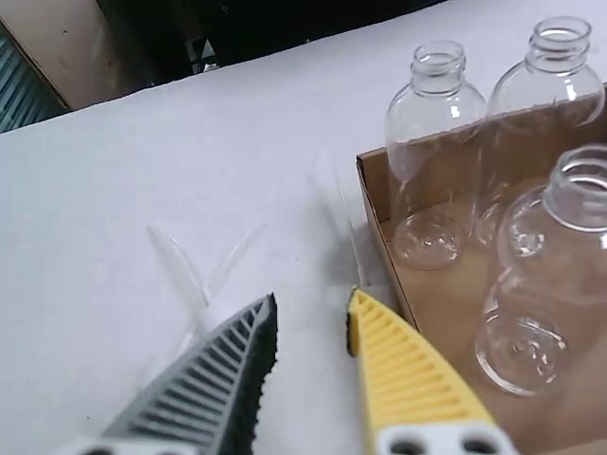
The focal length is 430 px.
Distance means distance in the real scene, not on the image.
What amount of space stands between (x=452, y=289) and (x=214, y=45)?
1.630 feet

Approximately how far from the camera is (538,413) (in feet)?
0.580

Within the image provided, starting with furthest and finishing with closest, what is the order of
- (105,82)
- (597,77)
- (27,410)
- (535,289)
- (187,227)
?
(105,82), (187,227), (27,410), (597,77), (535,289)

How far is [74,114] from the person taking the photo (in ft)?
1.397

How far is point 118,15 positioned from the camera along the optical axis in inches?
42.23

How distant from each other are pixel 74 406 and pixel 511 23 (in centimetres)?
41.9

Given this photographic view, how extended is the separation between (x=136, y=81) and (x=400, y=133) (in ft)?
3.676

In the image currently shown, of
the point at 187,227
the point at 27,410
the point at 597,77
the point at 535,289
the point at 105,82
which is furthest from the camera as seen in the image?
the point at 105,82

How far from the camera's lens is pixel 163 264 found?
0.274 metres

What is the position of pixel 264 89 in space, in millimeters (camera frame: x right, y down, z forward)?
(-35, -122, 379)

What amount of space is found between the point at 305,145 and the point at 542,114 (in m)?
0.181

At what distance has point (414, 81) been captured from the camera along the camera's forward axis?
0.164 meters

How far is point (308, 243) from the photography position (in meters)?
0.260

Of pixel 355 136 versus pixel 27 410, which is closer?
pixel 27 410

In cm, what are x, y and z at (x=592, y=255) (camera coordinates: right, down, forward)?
(7.9, 0.7, 11.7)

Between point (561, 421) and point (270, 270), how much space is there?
0.157 metres

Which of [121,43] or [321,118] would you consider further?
[121,43]

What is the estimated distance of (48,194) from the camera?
34.9 centimetres

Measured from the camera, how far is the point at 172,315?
0.815ft

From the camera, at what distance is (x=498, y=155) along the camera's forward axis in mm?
193

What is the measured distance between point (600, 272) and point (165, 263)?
231 mm

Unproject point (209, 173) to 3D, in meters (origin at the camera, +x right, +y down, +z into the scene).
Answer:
(-0.071, -0.041, 0.323)
